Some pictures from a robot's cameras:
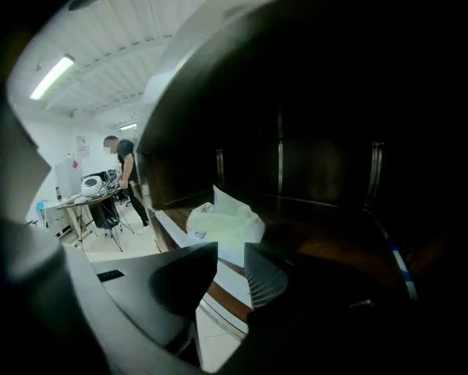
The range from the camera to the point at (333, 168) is 266 millimetres.
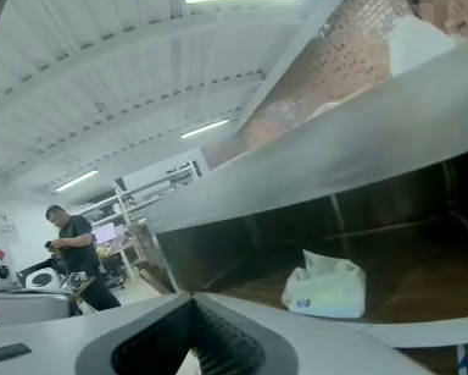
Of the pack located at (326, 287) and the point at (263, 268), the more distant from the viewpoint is the point at (263, 268).
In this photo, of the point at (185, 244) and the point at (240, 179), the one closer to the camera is the point at (240, 179).
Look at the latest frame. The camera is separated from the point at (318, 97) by 2053 millimetres.
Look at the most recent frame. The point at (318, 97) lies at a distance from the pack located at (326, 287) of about 2329 millimetres.
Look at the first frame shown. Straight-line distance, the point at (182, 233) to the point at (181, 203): 211 millimetres.
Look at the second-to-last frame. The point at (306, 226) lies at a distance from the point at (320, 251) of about 77 millimetres.
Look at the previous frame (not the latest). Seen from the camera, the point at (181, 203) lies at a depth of 418 millimetres.
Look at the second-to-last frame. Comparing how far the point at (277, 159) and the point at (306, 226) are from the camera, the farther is the point at (277, 159).
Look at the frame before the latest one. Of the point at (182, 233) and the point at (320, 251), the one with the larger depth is the point at (182, 233).
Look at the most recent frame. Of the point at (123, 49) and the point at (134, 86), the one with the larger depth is the point at (134, 86).
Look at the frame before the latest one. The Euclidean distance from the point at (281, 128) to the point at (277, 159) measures 111 millimetres.
